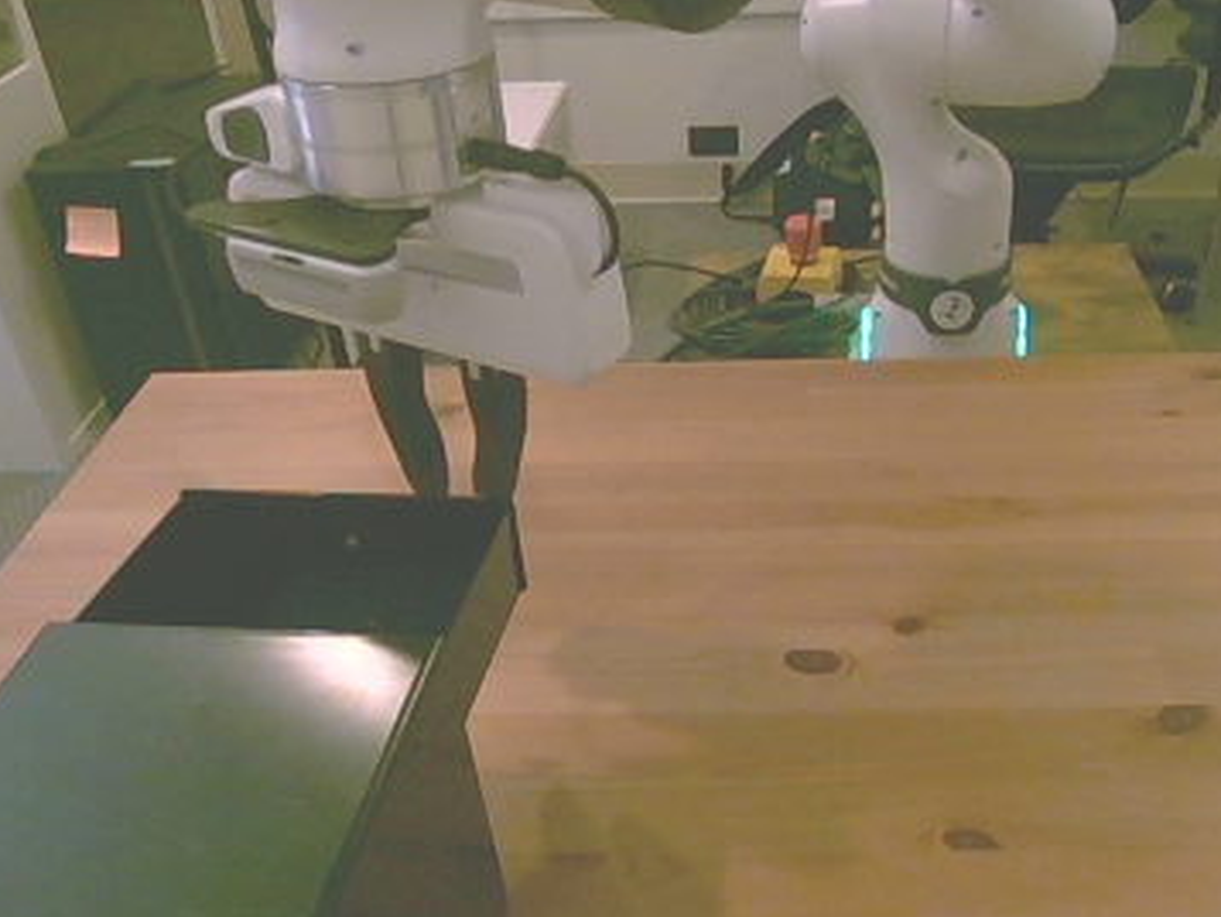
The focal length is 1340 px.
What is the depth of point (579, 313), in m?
0.53
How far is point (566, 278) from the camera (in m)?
0.53
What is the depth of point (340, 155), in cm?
52.1
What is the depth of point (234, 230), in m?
0.61
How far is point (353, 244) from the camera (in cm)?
58.3
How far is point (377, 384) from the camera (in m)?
0.63
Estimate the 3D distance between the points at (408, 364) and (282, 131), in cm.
12.8
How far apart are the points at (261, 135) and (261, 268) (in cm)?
8.5
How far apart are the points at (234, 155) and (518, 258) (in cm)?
14.1
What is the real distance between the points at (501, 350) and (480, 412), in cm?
4.7
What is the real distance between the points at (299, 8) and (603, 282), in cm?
15.1
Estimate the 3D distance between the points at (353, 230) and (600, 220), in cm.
12.6
